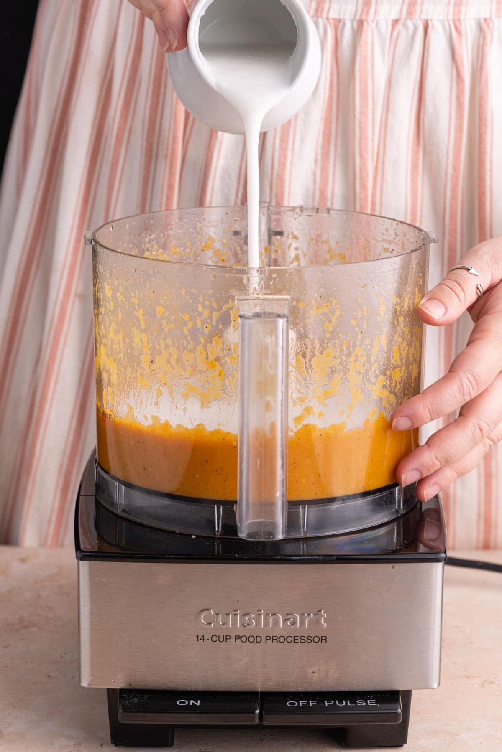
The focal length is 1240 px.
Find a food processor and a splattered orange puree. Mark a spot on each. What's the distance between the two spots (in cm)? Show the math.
Food processor: pixel (256, 475), depth ≈ 63.7 cm
Splattered orange puree: pixel (219, 458), depth ≈ 68.0 cm
Offset across the image ≈ 2.1 cm
Depth offset = 68.0 - 63.7 = 4.3 cm
Straight-line distance = sqrt(offset across the image^2 + depth offset^2) = sqrt(2.1^2 + 4.3^2) = 4.8 cm
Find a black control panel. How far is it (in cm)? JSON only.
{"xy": [259, 711], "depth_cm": 68.1}
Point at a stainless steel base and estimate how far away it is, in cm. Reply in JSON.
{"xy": [235, 636], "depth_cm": 67.4}
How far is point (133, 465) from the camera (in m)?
0.705
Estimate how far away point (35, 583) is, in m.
0.900
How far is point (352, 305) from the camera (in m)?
0.673
